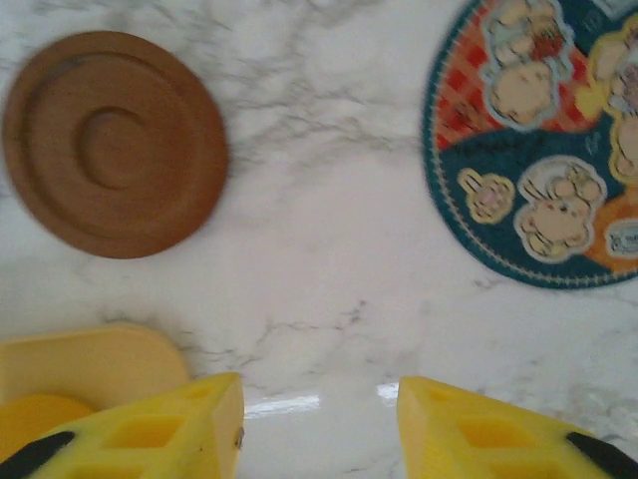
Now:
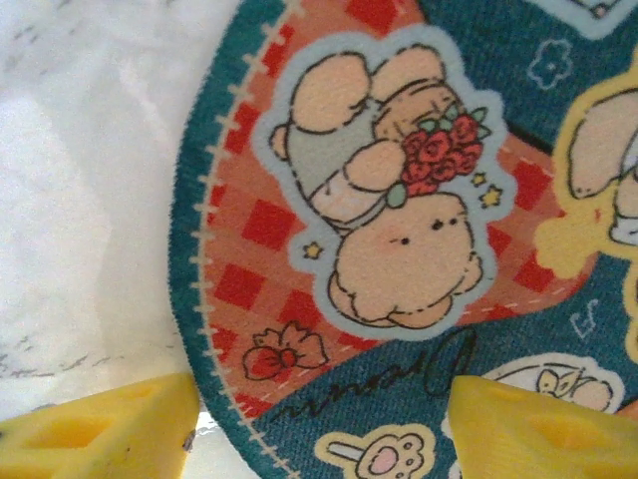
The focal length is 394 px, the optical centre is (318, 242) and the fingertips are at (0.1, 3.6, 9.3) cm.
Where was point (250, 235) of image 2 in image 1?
[468, 58]
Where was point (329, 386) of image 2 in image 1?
[477, 142]
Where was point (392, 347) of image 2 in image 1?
[507, 131]
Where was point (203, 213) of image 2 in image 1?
[455, 43]
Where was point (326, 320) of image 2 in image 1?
[485, 107]
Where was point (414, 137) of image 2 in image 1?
[538, 36]
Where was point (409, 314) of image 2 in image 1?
[518, 115]
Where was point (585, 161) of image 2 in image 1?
[601, 64]
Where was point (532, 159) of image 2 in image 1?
[580, 58]
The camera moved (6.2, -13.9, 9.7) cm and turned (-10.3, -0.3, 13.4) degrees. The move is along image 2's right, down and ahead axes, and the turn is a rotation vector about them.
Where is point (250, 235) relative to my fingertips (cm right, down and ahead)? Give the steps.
Same point in image 1: (468, 58)
Lens distortion: small
With the camera's turn undone = (468, 58) rotated by (10.3, 0.3, -13.4) degrees = (427, -73)
Disparity in y = -73 - 235 = -308 px
Pixels from centre = -73 - 242 = -315 px
Depth = (focal length * move down - pixels from centre * move ahead) / disparity = (394 * (-13.9) - (-315) * 9.7) / (-308) = (-5476.6 - (-3055.5)) / (-308) = -2421.1 / (-308) = 7.9 cm
Right of the camera = (x - centre x) * depth / focal length = (250 - 318) * 7.9 / 394 = -1.4 cm
Down from the camera = (y - centre y) * depth / focal length = (235 - 242) * 7.9 / 394 = -0.1 cm
From the fingertips = (right, down, depth) - fingertips = (-1.4, -0.1, 7.9) - (0.1, 3.6, 9.3) = (-1.5, -3.7, -1.4) cm
Between the fingers? no
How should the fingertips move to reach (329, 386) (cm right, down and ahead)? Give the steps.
Same point in image 1: (477, 142)
Lens distortion: small
With the camera's turn undone = (477, 142) rotated by (10.3, 0.3, -13.4) degrees = (453, 24)
Disparity in y = 24 - 386 = -362 px
Pixels from centre = 24 - 242 = -218 px
Depth = (focal length * move down - pixels from centre * move ahead) / disparity = (394 * (-13.9) - (-218) * 9.7) / (-362) = (-5476.6 - (-2114.6)) / (-362) = -3362 / (-362) = 9.3 cm
Right of the camera = (x - centre x) * depth / focal length = (329 - 318) * 9.3 / 394 = 0.3 cm
Down from the camera = (y - centre y) * depth / focal length = (386 - 242) * 9.3 / 394 = 3.4 cm
From the fingertips = (right, down, depth) - fingertips = (0.3, 3.4, 9.3) - (0.1, 3.6, 9.3) = (0.2, -0.2, 0.0) cm
Between the fingers? yes
